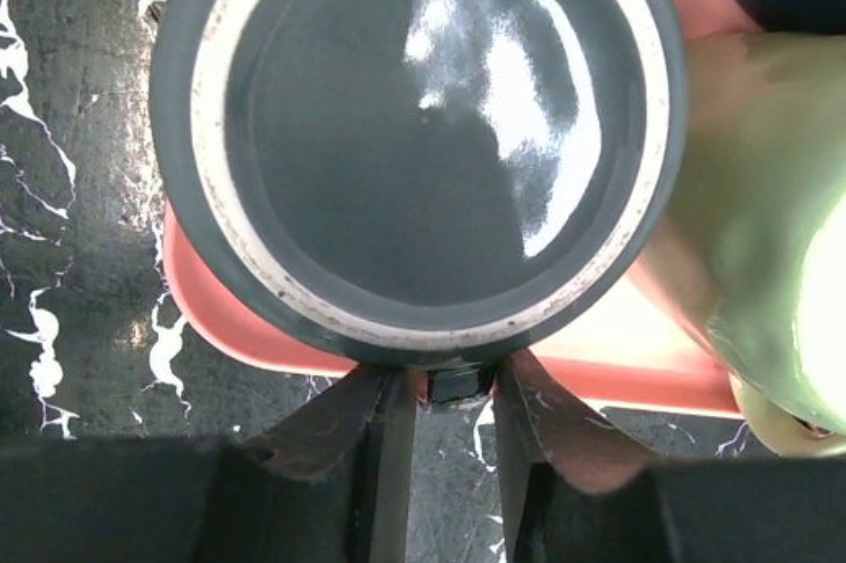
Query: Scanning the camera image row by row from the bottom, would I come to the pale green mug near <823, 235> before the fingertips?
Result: No.
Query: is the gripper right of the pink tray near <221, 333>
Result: Yes.
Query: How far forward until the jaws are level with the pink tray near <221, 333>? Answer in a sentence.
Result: It's 1.7 cm.
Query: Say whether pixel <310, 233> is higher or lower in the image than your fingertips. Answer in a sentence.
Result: Pixel <310, 233> is higher in the image.
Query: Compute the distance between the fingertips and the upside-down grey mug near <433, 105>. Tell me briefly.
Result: Approximately 7.0 cm.
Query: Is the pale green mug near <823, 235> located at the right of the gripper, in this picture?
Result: Yes.
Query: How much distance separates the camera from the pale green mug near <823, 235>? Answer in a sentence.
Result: I'd say 11.0 cm.
